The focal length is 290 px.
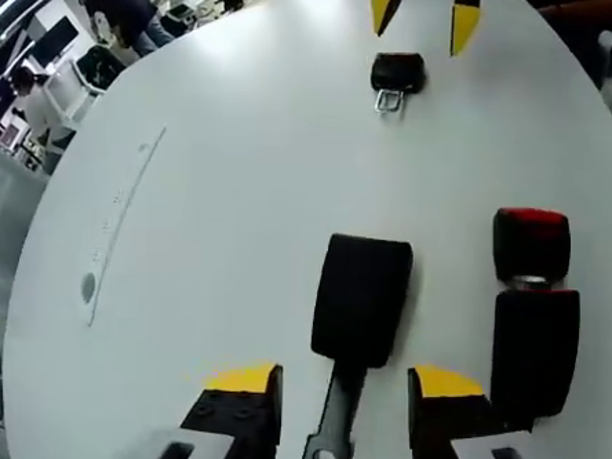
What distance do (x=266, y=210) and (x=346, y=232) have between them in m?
0.073

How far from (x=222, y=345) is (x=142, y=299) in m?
0.112

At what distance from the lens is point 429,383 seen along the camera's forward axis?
0.275ft

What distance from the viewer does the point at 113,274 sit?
28.8 cm

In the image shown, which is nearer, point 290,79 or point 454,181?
point 454,181

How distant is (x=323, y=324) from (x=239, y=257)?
0.102 metres

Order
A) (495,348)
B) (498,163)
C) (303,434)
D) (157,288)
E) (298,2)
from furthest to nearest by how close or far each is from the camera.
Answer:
(298,2), (157,288), (498,163), (303,434), (495,348)

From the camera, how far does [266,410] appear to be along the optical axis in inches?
2.89

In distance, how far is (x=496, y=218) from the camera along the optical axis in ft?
0.515

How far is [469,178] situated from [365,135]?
0.097m

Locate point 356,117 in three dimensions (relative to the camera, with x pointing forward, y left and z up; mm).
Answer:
(255, -45, 104)

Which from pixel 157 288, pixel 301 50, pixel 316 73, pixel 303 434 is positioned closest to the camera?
pixel 303 434

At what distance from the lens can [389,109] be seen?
246mm

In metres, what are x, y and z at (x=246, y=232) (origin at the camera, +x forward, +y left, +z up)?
(0.242, 0.051, -0.002)

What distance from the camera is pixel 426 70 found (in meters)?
0.256

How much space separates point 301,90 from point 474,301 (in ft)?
0.895

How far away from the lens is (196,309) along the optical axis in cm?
22.8

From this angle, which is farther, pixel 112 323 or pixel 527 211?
pixel 112 323

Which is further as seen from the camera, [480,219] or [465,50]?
[465,50]

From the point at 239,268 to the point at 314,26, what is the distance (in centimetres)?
37.9

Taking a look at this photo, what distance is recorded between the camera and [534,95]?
0.659ft

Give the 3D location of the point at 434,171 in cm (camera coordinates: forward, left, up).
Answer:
(20.6, -9.8, 4.5)

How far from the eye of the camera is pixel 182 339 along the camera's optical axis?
22.1 centimetres
